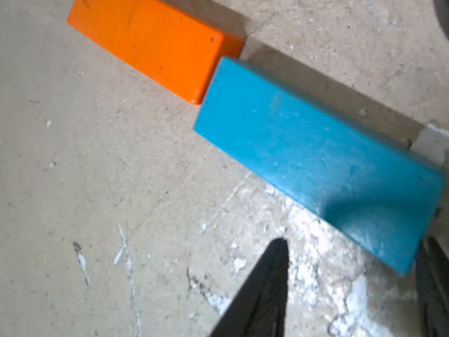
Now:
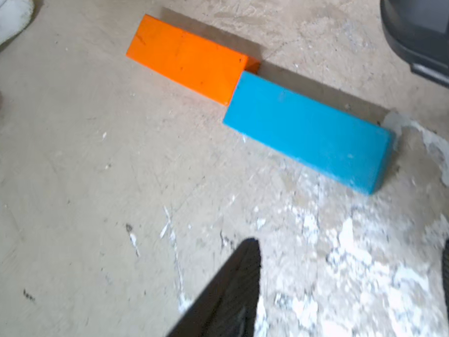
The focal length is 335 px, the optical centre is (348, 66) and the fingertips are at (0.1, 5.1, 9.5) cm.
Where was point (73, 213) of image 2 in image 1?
[14, 219]
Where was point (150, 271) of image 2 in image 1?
[102, 306]
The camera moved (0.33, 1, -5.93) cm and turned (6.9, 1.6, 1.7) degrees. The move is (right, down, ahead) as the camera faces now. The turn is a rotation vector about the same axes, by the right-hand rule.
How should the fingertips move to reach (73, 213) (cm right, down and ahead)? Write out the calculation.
In image 1: (14, 219)
Lens distortion: small
Corrected for the turn = (14, 219) rotated by (-6.9, -1.6, -1.7) degrees = (-24, 288)
Disparity in x = -24 − 73 = -97 px
Pixels from centre = -24 − 348 = -372 px
Depth = (focal length × move right − pixels from centre × move ahead) / disparity = (335 × 0.33 − (-372) × (-5.93)) / (-97) = (110.55 − 2205.96) / (-97) = -2095.41 / (-97) = 21.6 cm
Right of the camera ≈ -17.9 cm
Down from the camera ≈ 8.9 cm
From the fingertips = (right, down, depth) − fingertips = (-17.9, 8.9, 21.6) − (0.1, 5.1, 9.5) = (-18.0, 3.8, 12.1) cm
Would closing now pinch that exact spot? no
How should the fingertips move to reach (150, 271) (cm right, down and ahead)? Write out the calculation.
In image 1: (102, 306)
Lens distortion: small
Corrected for the turn = (102, 306) rotated by (-6.9, -1.6, -1.7) degrees = (69, 389)
Disparity in y = 389 − 271 = 118 px
Pixels from centre = 389 − 66 = 323 px
Depth = (focal length × move down − pixels from centre × move ahead) / disparity = (335 × 1 − 323 × (-5.93)) / 118 = (335 − (-1915.39)) / 118 = 2250.39 / 118 = 19.1 cm
Right of the camera ≈ -11.3 cm
Down from the camera ≈ 10.9 cm
From the fingertips = (right, down, depth) − fingertips = (-11.3, 10.9, 19.1) − (0.1, 5.1, 9.5) = (-11.4, 5.8, 9.6) cm
Would closing now pinch that exact spot? no
